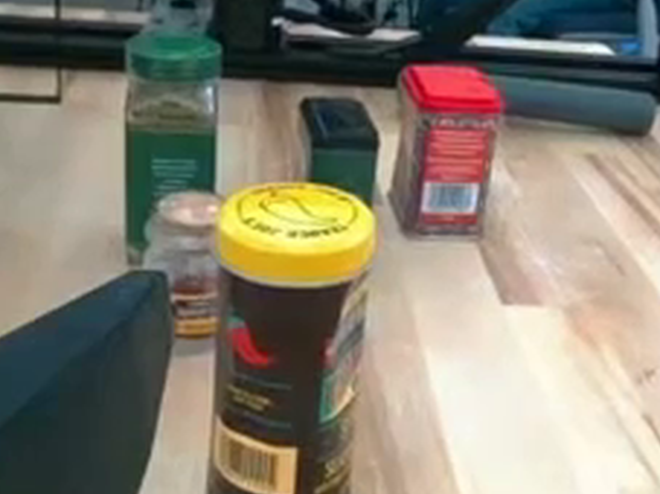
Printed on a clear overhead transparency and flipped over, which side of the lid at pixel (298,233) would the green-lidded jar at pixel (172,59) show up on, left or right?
right

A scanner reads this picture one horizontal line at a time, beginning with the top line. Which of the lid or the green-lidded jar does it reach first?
the green-lidded jar

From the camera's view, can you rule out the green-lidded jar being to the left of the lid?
no

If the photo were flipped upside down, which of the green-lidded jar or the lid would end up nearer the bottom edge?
the green-lidded jar

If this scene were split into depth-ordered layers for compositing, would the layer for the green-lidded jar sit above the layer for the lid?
no

